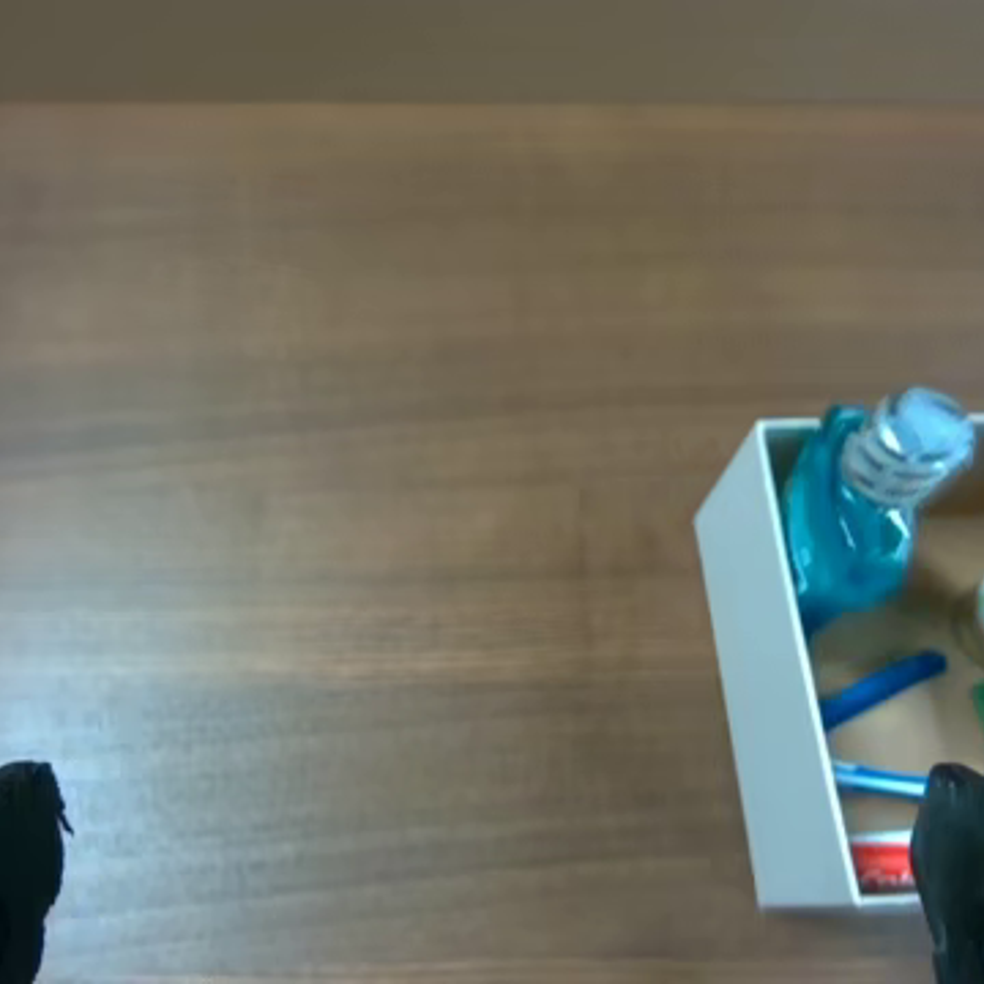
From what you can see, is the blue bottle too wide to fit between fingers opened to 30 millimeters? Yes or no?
Yes
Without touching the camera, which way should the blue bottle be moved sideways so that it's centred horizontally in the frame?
Left
